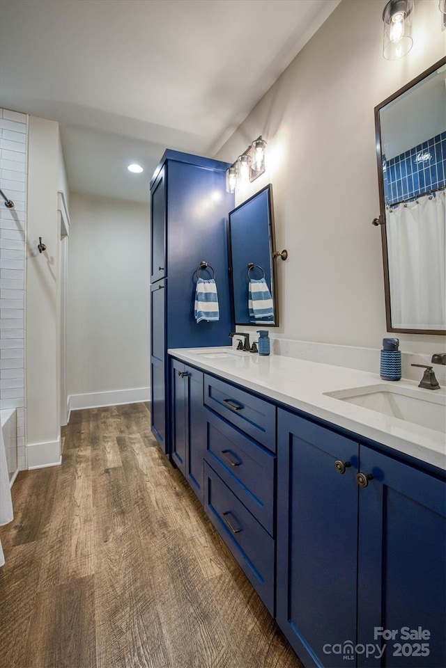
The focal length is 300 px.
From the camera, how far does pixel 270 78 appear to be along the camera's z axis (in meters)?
1.94

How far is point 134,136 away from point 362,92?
1.94 m

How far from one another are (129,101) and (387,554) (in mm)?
2838

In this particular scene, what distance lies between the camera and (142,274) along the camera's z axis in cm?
411

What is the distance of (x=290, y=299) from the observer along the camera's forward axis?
186 centimetres

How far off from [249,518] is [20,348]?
6.95 ft

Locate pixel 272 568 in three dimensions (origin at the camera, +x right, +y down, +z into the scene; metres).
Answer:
(0.16, 0.79, 1.00)

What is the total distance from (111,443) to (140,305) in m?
1.95

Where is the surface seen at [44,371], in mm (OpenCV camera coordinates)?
(-1425, 297, 2373)

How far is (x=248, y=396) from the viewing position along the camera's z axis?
1130 mm

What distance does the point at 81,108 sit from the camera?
87.5 inches

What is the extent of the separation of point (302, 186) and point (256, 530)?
175 centimetres

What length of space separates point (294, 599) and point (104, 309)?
3.70 m

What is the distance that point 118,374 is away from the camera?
158 inches

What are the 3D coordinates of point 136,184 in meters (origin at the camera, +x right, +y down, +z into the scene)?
(-1.01, -1.76, 3.48)

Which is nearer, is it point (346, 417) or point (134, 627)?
point (346, 417)

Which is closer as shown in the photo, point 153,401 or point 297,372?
point 297,372

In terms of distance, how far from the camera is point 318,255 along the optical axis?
1.62 meters

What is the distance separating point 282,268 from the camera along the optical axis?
6.32ft

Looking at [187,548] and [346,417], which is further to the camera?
[187,548]

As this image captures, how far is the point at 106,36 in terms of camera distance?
1.67 meters

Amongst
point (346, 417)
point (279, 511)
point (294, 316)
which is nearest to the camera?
point (346, 417)

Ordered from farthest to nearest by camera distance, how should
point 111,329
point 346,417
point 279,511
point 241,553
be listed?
1. point 111,329
2. point 241,553
3. point 279,511
4. point 346,417
